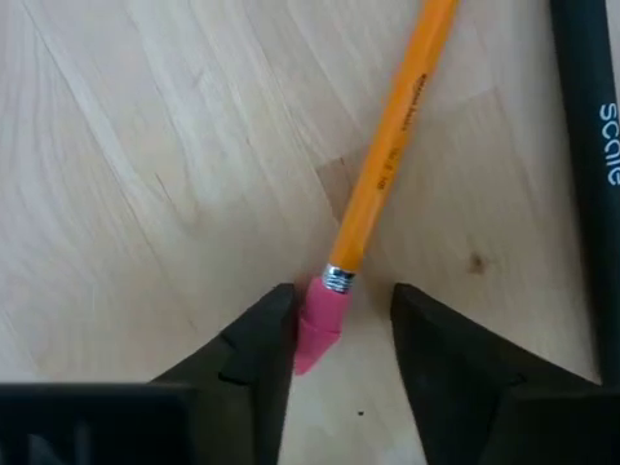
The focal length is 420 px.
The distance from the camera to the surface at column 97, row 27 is 10 centimetres.
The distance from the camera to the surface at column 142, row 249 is 11 centimetres.
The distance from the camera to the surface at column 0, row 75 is 10 centimetres.
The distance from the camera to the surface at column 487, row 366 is 7 centimetres.
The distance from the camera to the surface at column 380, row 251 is 10 centimetres.
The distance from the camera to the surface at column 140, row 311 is 11 centimetres.
